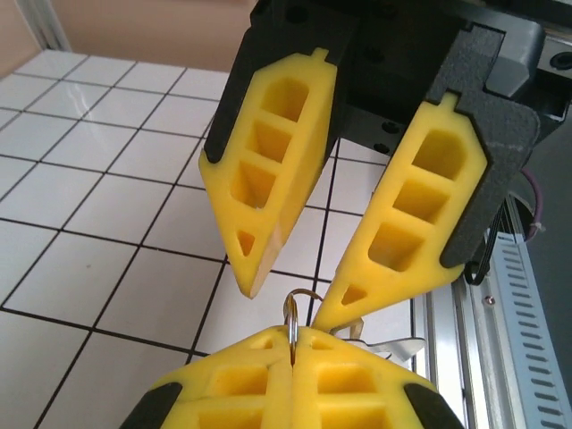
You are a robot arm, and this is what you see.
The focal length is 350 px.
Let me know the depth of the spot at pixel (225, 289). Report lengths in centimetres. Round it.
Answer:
The spot at pixel (225, 289) appears at a camera distance of 36cm.
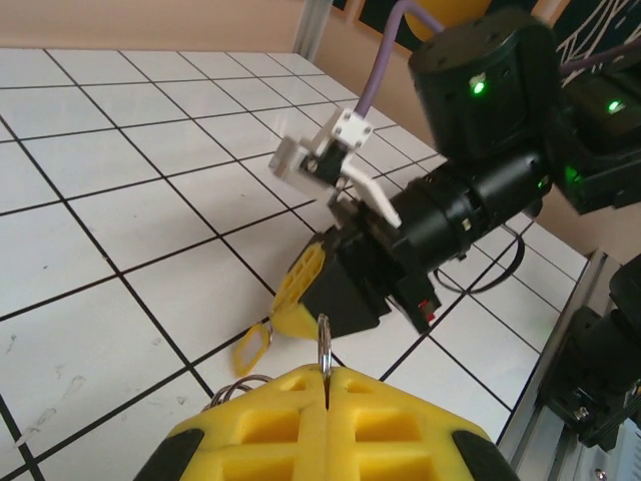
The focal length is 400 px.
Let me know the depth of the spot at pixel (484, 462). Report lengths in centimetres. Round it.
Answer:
The spot at pixel (484, 462) appears at a camera distance of 6cm.
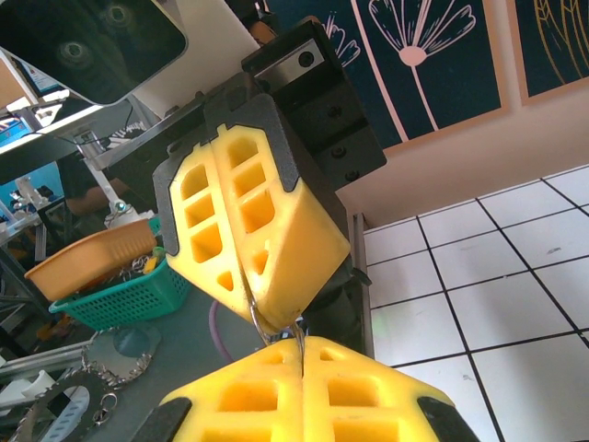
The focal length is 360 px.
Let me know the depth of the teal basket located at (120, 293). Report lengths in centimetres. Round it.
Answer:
The teal basket located at (120, 293) appears at a camera distance of 65cm.
